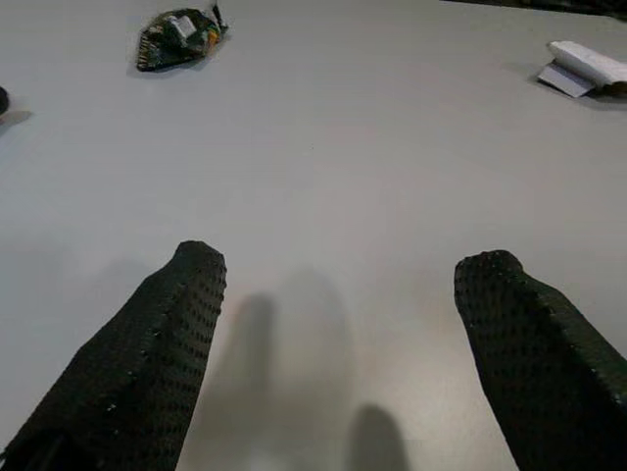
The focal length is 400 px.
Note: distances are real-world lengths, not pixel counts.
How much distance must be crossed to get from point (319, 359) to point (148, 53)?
9.58 inches

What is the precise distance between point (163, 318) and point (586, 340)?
70 mm

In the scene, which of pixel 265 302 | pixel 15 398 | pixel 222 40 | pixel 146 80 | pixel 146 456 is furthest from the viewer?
pixel 222 40

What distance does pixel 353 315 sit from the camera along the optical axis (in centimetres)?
13.4

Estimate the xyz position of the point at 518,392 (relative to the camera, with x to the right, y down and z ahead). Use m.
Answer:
(0.039, 0.030, 0.075)

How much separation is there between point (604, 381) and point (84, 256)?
0.150 meters

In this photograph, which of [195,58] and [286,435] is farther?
[195,58]

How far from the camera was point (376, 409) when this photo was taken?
11.3 cm

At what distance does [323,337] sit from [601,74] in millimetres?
333

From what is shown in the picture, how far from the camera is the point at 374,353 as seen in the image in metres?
0.125

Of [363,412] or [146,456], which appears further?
[363,412]

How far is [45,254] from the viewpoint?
0.140 meters

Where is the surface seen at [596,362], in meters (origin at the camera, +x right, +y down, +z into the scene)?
(0.044, 0.020, 0.060)

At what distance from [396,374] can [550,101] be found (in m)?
0.287

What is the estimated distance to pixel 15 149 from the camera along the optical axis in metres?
0.185

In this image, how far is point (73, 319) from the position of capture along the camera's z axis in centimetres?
12.3

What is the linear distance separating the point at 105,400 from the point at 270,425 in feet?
0.207

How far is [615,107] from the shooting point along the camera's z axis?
311 millimetres

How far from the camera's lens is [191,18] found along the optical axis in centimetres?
28.8

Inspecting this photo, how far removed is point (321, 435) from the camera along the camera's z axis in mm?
107

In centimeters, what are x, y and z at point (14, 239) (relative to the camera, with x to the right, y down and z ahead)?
(-10.8, 0.2, 14.4)

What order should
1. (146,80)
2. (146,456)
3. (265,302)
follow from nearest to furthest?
(146,456) → (265,302) → (146,80)
